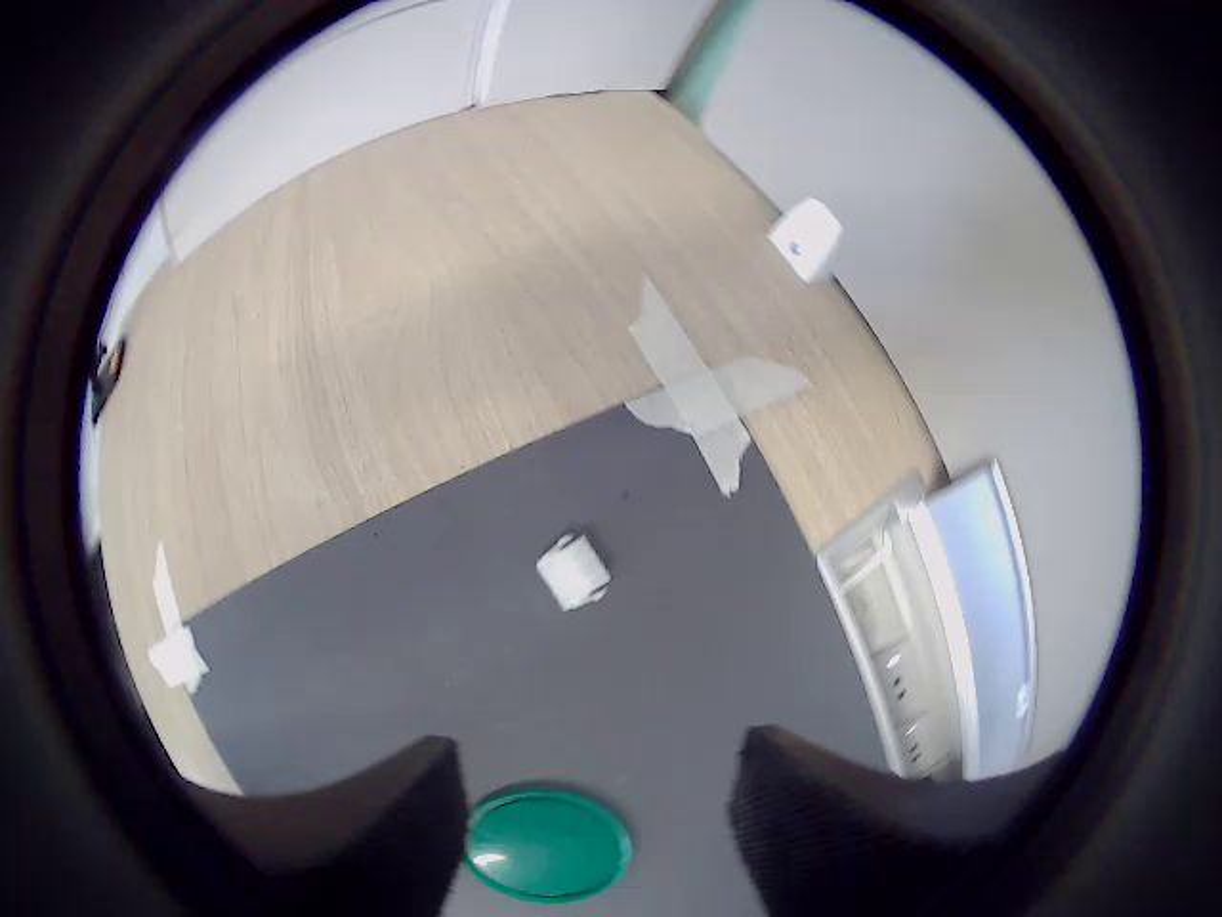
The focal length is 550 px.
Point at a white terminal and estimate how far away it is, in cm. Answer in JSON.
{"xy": [575, 568], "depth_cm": 23.8}
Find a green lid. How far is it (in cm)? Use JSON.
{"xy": [548, 845], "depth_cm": 19.7}
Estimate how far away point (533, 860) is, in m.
0.192
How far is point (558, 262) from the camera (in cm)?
30.1
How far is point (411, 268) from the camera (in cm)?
28.0
